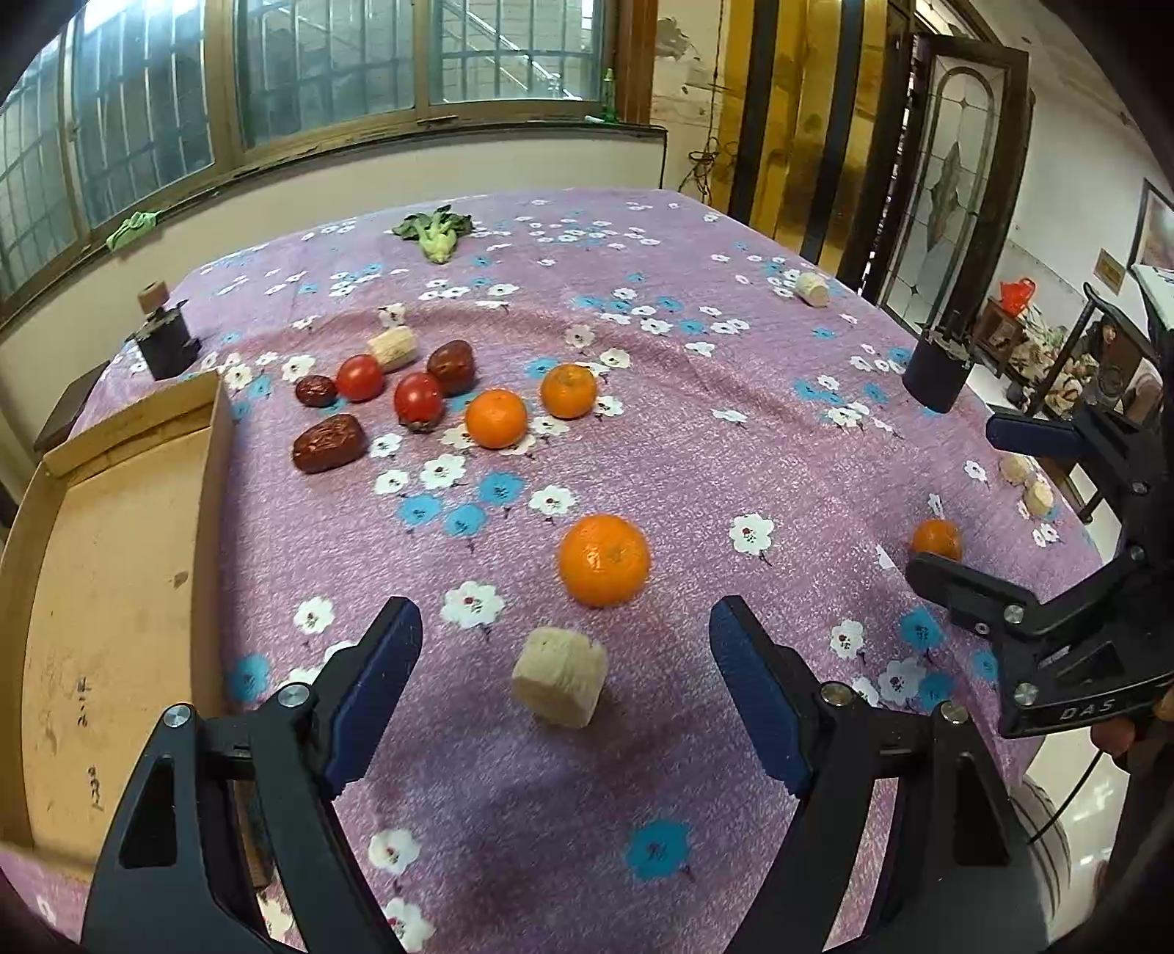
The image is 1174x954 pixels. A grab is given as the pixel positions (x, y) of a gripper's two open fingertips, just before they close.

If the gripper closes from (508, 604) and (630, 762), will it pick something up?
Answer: Yes

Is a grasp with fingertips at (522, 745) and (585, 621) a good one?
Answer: Yes

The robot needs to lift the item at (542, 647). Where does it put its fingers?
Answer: [[495, 658], [627, 708]]

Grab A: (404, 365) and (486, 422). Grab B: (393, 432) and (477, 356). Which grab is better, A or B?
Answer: B

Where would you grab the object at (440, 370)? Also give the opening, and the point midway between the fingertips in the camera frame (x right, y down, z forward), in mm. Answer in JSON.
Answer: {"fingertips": [[395, 434], [479, 354]], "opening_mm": 89, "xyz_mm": [-76, -56, 266]}

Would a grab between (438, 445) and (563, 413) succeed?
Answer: No

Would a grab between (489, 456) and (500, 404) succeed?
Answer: Yes

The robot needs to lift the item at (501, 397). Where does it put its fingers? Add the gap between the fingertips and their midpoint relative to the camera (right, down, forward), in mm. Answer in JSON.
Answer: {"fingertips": [[437, 430], [559, 431]], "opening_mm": 68, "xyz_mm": [-37, -28, 243]}

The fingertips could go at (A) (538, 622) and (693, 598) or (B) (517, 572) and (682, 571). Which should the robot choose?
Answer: B

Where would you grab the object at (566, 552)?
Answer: [[532, 561], [671, 586]]

